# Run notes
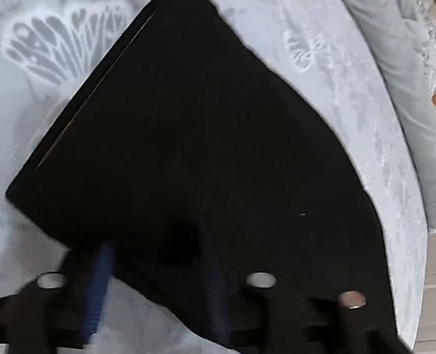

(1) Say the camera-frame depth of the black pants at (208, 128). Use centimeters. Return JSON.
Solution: {"result_cm": 17.3}
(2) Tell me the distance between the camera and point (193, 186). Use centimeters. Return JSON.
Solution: {"result_cm": 16.0}
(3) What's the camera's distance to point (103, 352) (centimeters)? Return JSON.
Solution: {"result_cm": 12.4}
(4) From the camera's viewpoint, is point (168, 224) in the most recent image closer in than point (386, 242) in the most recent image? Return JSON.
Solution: {"result": true}
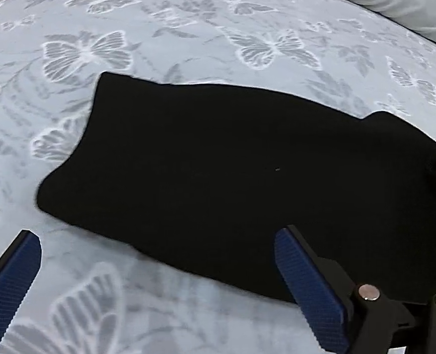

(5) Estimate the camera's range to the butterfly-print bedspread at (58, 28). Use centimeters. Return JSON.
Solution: {"result_cm": 37.9}
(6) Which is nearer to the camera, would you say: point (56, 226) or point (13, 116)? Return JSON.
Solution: {"result": "point (56, 226)"}
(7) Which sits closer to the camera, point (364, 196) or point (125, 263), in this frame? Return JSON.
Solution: {"result": "point (125, 263)"}
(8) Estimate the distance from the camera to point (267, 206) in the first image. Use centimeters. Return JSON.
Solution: {"result_cm": 20.4}
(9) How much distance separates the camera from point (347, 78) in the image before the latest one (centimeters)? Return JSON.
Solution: {"result_cm": 47.1}
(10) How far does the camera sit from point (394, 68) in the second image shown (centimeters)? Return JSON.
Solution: {"result_cm": 48.2}
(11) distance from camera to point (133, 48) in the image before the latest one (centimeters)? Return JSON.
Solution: {"result_cm": 14.6}
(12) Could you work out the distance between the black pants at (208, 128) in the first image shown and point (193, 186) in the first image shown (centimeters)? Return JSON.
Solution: {"result_cm": 3.5}
